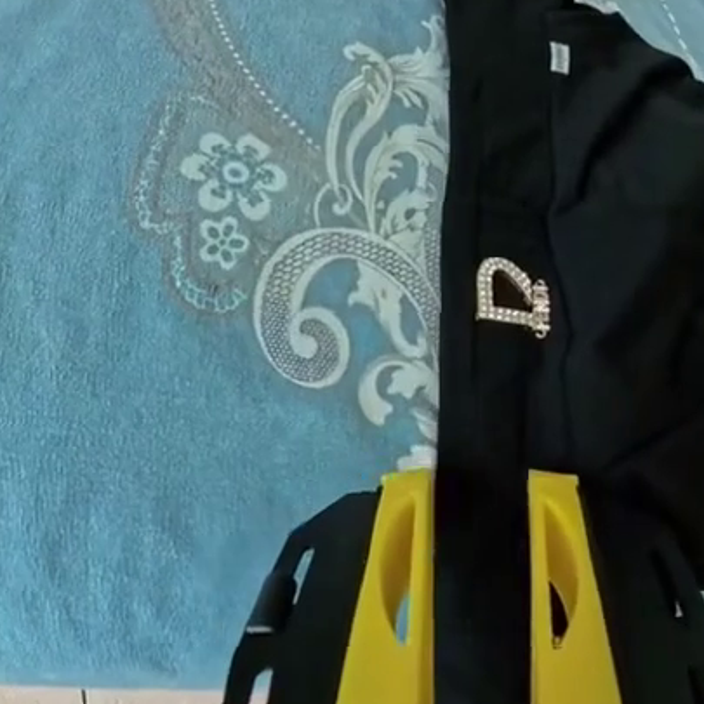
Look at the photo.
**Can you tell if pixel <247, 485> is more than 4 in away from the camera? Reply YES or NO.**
YES

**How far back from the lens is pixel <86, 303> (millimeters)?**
157 mm

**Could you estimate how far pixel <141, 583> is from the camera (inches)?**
5.7 in

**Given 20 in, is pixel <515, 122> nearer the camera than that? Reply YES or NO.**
YES

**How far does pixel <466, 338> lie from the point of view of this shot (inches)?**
7.8 in

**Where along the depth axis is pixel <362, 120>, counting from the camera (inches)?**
8.4 in

